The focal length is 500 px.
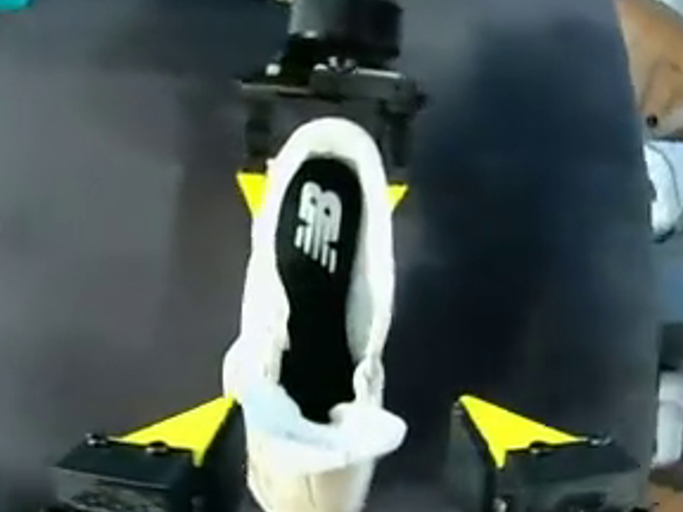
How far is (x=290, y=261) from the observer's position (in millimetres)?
348

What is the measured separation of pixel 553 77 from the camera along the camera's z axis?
448 millimetres

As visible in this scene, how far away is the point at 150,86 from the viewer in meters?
0.388

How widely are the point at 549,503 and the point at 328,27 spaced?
0.251 metres

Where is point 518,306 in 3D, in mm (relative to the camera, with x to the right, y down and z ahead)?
(150, 45, 409)

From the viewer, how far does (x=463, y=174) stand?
0.418 metres

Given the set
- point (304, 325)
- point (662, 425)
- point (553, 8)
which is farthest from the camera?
point (662, 425)

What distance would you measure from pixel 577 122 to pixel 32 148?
0.508 m

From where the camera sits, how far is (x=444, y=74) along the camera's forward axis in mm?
429

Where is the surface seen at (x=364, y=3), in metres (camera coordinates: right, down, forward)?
(0.012, -0.139, 0.252)

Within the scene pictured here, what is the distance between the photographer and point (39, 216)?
36.0 cm

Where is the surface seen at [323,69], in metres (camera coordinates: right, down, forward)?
(-0.012, -0.124, 0.319)

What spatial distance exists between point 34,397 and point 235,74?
1.048 ft

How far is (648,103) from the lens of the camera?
138.4 centimetres

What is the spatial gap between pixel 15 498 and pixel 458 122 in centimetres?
51.3

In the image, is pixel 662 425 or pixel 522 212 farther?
pixel 662 425

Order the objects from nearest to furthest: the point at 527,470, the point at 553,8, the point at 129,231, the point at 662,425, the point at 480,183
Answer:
the point at 527,470 → the point at 129,231 → the point at 480,183 → the point at 553,8 → the point at 662,425

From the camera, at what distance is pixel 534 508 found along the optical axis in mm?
72

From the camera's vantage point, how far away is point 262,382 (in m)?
0.290

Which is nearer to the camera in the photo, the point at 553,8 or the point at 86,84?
the point at 86,84

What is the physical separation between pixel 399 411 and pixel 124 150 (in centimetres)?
30.5

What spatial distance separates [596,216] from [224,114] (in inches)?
13.81

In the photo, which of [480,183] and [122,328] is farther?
[480,183]
